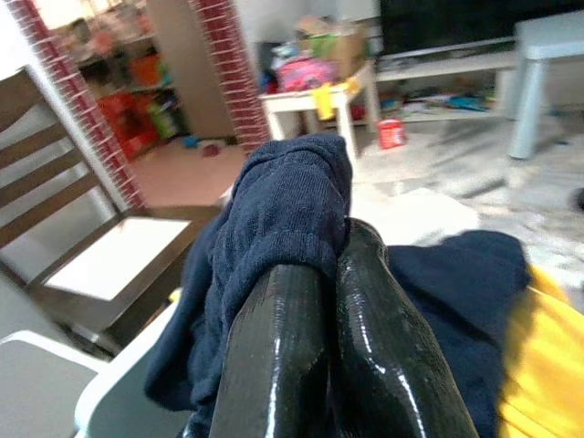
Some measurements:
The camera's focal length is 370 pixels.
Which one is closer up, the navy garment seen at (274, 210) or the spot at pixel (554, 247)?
navy garment seen at (274, 210)
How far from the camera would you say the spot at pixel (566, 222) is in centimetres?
122.7
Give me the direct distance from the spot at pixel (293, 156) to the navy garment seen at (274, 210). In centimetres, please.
3.1
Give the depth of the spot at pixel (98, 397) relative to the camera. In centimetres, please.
32.1
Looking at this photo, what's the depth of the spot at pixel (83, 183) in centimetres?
105.4
